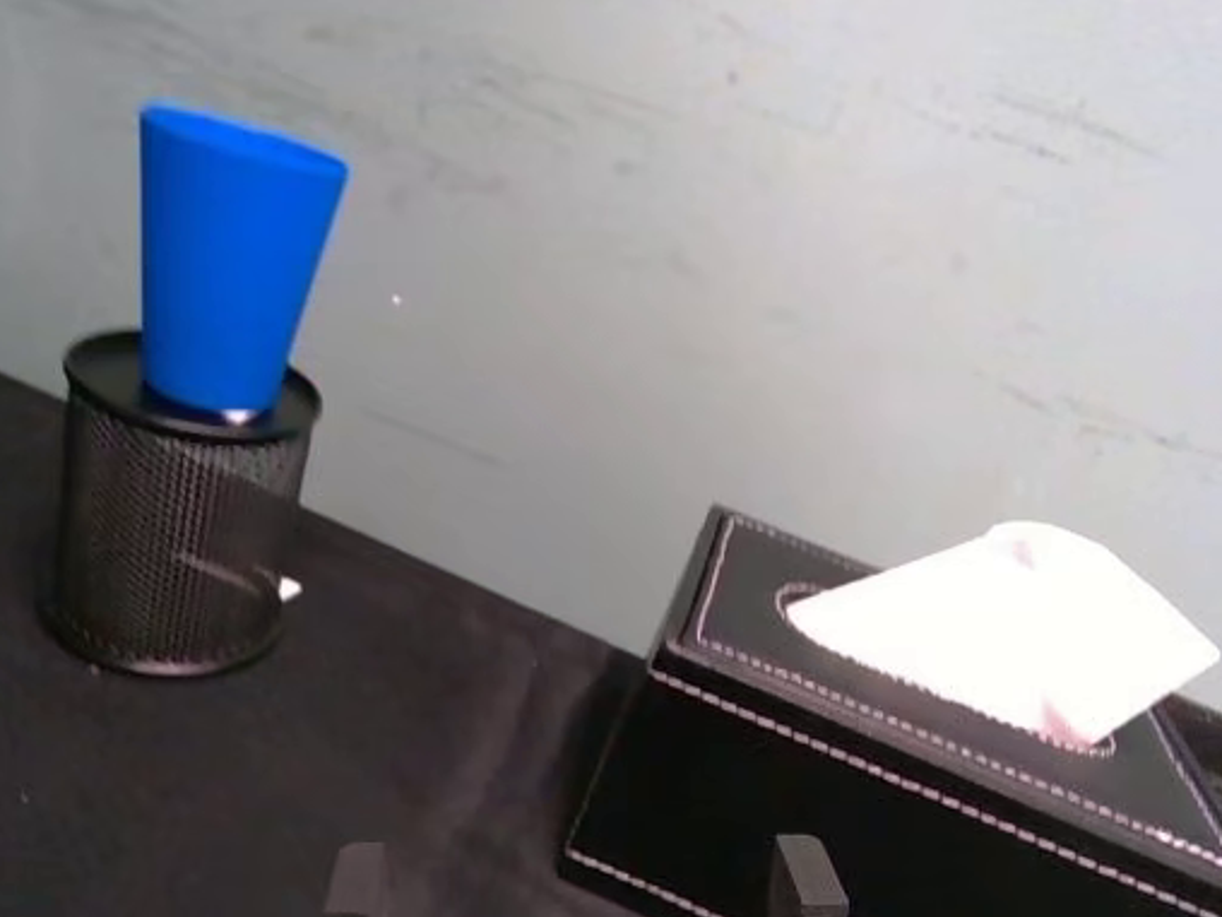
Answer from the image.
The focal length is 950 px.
**Actual length of the blue cup seen at column 241, row 200, please. Measure in cm.**
Somewhere around 9.5 centimeters.

**From this photo, how wide is the blue cup seen at column 241, row 200 in cm?**
Something like 4.9 centimeters.

**Depth to the blue cup seen at column 241, row 200, please. Measure in cm.**
Roughly 26.8 centimeters from the viewpoint.

